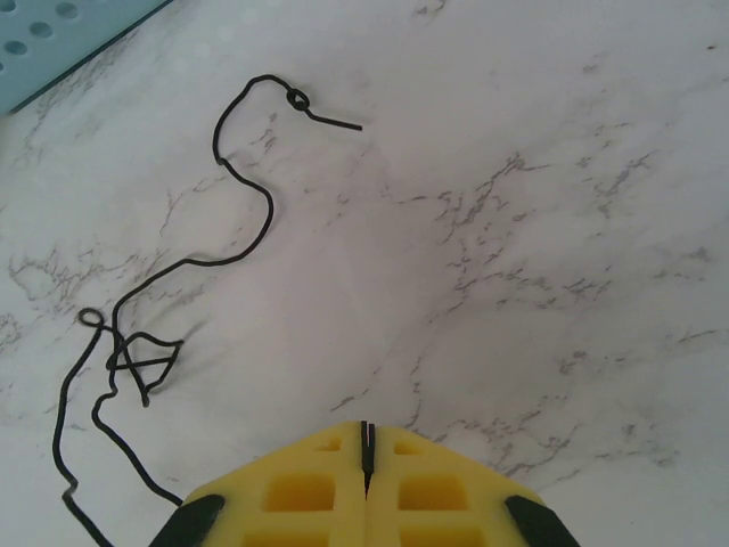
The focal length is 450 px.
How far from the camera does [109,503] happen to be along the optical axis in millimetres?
165

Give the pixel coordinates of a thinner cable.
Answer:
(270, 210)

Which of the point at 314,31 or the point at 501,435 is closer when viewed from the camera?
the point at 501,435

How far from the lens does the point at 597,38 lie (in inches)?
5.41

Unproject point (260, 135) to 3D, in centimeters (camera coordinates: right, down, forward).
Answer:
(-4.0, -5.5, 17.3)

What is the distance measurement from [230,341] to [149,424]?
45mm

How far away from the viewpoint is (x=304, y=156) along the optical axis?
0.540 feet

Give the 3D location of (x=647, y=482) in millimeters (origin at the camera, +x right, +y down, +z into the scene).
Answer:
(72, 52, 113)

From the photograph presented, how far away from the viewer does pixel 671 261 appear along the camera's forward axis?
0.120 metres

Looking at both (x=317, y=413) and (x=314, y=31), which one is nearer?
(x=317, y=413)

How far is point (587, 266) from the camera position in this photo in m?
0.127

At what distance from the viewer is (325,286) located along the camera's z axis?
0.152m

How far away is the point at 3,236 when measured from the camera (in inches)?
8.36

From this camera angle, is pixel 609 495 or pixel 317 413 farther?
pixel 317 413

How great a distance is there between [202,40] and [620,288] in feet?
0.619

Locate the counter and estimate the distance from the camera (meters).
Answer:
[547, 228], 0.132 meters

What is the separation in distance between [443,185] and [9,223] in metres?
0.206

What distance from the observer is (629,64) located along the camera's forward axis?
0.133 m
